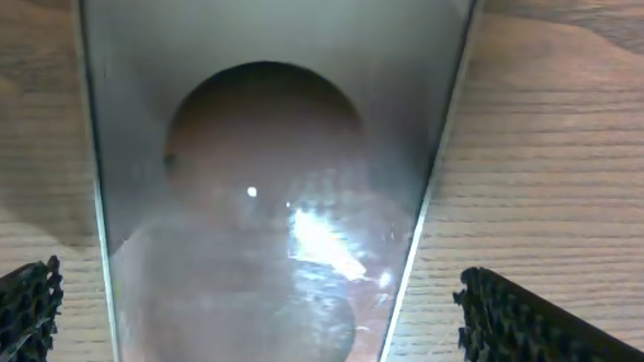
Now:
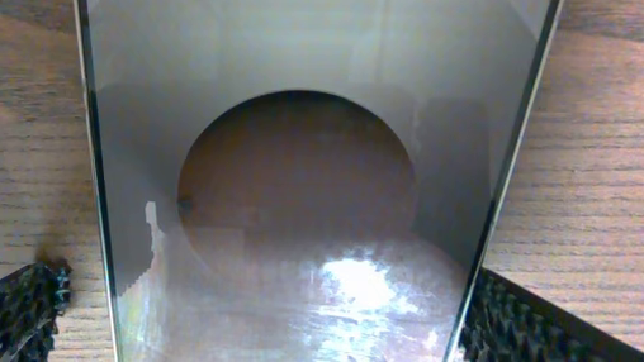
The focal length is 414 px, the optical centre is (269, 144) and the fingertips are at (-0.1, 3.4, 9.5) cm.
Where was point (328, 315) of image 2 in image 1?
[297, 260]
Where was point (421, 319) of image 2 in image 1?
[375, 261]
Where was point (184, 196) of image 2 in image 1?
[169, 156]
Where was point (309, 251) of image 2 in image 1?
[279, 202]
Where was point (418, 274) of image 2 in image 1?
[372, 222]
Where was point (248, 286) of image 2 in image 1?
[227, 235]
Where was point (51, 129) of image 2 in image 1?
[49, 99]
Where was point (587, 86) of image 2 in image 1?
[511, 61]
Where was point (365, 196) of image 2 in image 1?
[327, 154]
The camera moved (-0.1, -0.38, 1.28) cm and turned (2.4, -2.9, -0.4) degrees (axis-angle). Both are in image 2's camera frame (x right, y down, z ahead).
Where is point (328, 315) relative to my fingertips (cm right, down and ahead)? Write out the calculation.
Same point in image 1: (297, 260)
Lens distortion: small
With the camera's turn undone = (297, 260) rotated by (-2.4, 2.9, 0.4) degrees = (318, 280)
Parallax in y = 280 − 315 = -35 px
Pixels from centre = 280 − 144 = 136 px
Depth = (focal length × move down − pixels from centre × move ahead) / parallax = (414 × (-0.38) − 136 × 1.28) / (-35) = (-157.32 − 174.08) / (-35) = -331.4 / (-35) = 9.5 cm
Right of the camera = (x − centre x) × depth / focal length = (328 − 269) × 9.5 / 414 = 1.4 cm
Down from the camera = (y − centre y) × depth / focal length = (315 − 144) × 9.5 / 414 = 3.9 cm
From the fingertips = (right, down, depth) − fingertips = (1.4, 3.9, 9.5) − (-0.1, 3.4, 9.5) = (1.5, 0.5, 0.0) cm
If I closed now, would that point be between the fingertips? yes
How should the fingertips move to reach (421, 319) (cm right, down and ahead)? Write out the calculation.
Same point in image 1: (375, 261)
Lens distortion: small
With the camera's turn undone = (375, 261) rotated by (-2.4, 2.9, 0.4) degrees = (398, 283)
Parallax in y = 283 − 319 = -36 px
Pixels from centre = 283 − 144 = 139 px
Depth = (focal length × move down − pixels from centre × move ahead) / parallax = (414 × (-0.38) − 139 × 1.28) / (-36) = (-157.32 − 177.92) / (-36) = -335.24 / (-36) = 9.3 cm
Right of the camera = (x − centre x) × depth / focal length = (421 − 269) × 9.3 / 414 = 3.4 cm
Down from the camera = (y − centre y) × depth / focal length = (319 − 144) × 9.3 / 414 = 3.9 cm
From the fingertips = (right, down, depth) − fingertips = (3.4, 3.9, 9.3) − (-0.1, 3.4, 9.5) = (3.5, 0.5, -0.2) cm
If I closed now, would that point be between the fingertips? maybe
